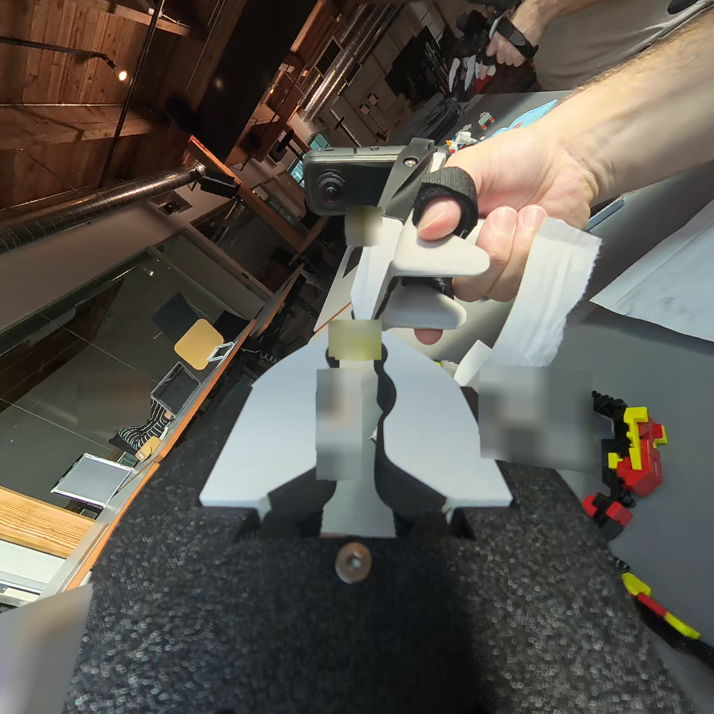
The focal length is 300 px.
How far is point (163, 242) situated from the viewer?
4.957 meters

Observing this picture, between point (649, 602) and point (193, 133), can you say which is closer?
point (649, 602)

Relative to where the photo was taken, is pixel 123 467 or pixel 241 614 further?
pixel 123 467

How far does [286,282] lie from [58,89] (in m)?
2.890

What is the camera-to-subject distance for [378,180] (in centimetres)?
22.4

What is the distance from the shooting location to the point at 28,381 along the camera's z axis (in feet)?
9.887

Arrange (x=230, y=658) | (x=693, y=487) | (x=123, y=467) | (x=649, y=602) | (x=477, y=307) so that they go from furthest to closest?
(x=123, y=467), (x=477, y=307), (x=693, y=487), (x=649, y=602), (x=230, y=658)

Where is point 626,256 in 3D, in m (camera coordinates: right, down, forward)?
(0.230, -0.086, 0.256)

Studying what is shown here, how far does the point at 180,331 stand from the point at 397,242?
2.196 metres

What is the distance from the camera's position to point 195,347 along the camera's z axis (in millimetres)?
2045

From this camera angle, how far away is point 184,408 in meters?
1.963

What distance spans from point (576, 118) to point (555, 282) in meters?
0.131

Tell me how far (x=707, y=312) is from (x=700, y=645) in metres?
0.173

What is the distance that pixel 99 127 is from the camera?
11.044ft

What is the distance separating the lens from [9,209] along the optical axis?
3.435m

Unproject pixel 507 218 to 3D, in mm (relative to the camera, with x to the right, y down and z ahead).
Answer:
(84, -77, 167)

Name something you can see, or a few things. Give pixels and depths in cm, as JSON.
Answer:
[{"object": "white paper strip", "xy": [541, 297], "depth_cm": 11.8}, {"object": "grey tabletop", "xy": [656, 560], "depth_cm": 14.0}]

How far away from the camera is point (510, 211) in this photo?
0.167m
